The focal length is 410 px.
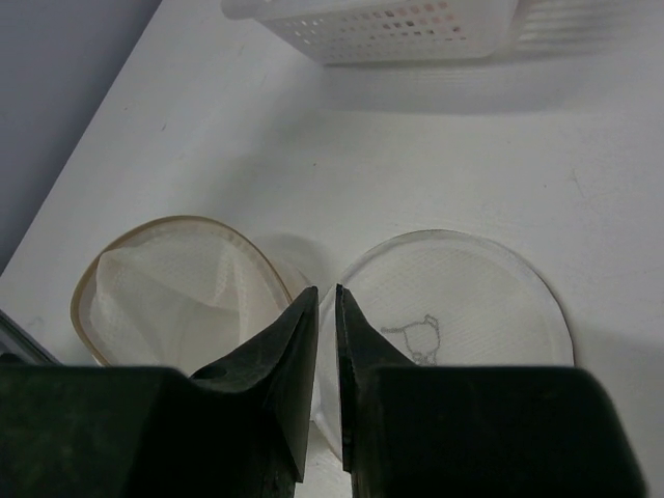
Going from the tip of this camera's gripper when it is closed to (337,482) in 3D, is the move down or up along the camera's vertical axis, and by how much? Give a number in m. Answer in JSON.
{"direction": "down", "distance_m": 0.132}

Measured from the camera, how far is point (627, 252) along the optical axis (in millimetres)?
232

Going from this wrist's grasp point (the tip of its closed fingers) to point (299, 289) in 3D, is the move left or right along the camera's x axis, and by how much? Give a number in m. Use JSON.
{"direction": "left", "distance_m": 0.028}

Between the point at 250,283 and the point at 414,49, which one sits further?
the point at 414,49

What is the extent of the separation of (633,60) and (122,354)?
1.292 ft

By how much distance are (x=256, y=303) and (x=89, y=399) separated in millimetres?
255

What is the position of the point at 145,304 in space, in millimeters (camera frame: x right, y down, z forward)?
(-144, 42, 299)

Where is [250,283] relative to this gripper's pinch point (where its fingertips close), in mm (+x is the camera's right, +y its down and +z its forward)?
(-58, 8, 139)

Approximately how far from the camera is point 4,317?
1.815 ft

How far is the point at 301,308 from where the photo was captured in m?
0.128

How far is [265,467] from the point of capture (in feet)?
0.259

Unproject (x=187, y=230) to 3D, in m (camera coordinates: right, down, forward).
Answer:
(-0.116, -0.012, 0.308)

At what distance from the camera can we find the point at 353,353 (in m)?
0.083

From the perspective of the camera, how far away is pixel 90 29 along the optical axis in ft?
2.211

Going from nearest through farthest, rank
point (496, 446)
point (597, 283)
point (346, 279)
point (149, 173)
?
1. point (496, 446)
2. point (597, 283)
3. point (346, 279)
4. point (149, 173)

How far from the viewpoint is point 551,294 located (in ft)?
0.789

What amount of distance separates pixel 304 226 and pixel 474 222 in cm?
14.4

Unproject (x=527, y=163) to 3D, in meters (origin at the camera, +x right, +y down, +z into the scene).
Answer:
(0.129, -0.058, 0.281)

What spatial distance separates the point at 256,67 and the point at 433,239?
33.3 cm

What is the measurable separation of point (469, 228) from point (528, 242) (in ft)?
0.130

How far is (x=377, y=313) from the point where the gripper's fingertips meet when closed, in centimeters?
14.7

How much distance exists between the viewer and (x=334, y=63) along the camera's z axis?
1.373 ft

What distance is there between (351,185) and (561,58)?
184 mm

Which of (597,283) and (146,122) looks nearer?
(597,283)

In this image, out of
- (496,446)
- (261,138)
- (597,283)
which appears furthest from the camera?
(261,138)

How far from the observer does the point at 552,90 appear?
29.2 cm
